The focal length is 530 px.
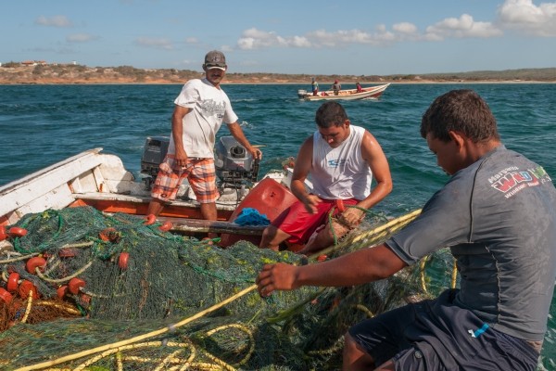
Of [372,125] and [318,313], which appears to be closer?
[318,313]

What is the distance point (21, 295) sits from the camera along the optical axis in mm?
3885

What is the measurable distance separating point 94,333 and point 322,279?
157cm

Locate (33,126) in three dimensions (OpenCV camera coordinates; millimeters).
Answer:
(-11830, -2851, 25484)

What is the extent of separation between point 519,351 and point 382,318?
669 mm

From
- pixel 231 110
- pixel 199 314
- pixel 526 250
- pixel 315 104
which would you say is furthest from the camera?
pixel 315 104

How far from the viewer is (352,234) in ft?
13.5

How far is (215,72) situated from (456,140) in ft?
13.9

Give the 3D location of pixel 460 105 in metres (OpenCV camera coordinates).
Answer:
(0.77, -0.34, 2.21)

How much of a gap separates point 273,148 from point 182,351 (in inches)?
589

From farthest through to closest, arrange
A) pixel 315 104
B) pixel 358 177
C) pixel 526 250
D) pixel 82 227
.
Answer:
1. pixel 315 104
2. pixel 358 177
3. pixel 82 227
4. pixel 526 250

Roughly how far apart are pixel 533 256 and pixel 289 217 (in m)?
3.17

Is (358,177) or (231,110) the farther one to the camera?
(231,110)

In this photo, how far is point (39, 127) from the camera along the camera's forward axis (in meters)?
25.1

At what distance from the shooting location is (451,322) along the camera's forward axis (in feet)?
7.42

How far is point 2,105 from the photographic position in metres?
39.9

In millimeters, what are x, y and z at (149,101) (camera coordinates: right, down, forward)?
(-11551, -7548, 47344)

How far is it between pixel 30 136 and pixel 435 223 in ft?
73.2

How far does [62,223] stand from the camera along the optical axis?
4328 millimetres

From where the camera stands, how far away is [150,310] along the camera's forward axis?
396 cm

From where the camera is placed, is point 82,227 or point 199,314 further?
point 82,227

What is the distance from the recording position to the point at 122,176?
7.59 meters

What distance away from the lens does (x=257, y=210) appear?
6.09 meters
